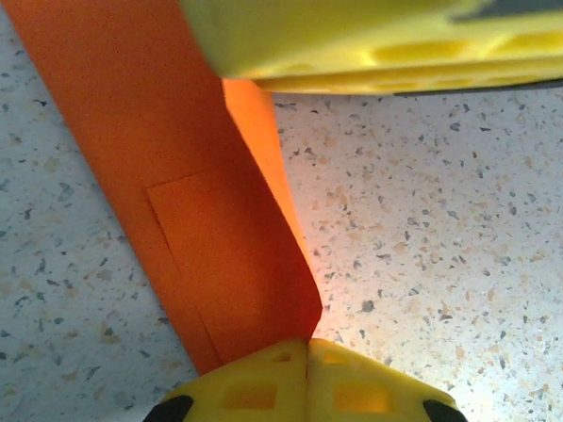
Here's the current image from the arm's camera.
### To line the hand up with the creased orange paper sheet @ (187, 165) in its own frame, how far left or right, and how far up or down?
Left 3 cm and up 4 cm

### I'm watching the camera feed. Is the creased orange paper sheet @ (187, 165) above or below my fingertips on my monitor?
Above

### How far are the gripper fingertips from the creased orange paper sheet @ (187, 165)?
Approximately 6 cm

